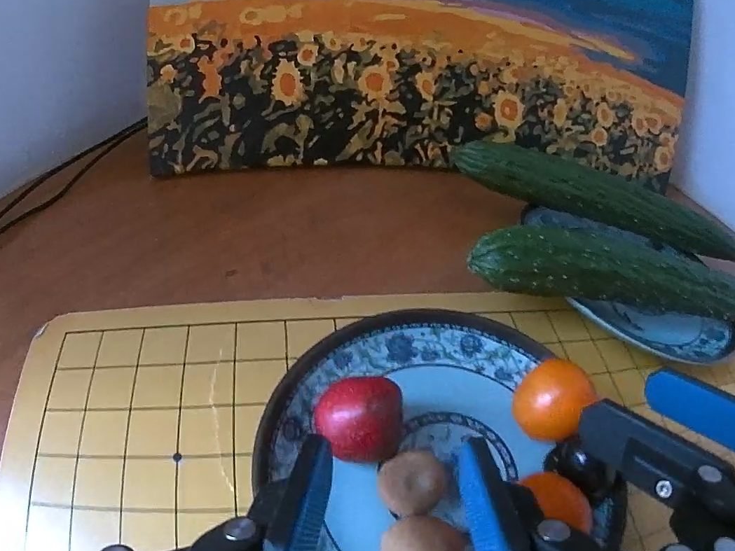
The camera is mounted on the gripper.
1. What's the straight distance from the yellow grid board at column 115, row 391 over to the blue-patterned plate at column 458, row 369?
6.1 inches
2. From where this photo was taken, how far away is the blue-patterned plate at column 458, row 369?
7.5 inches
3. The red apple at column 357, row 414 — depth?
5.6 inches
4. In the real world, how wide is the red apple at column 357, row 414?
1.2 inches
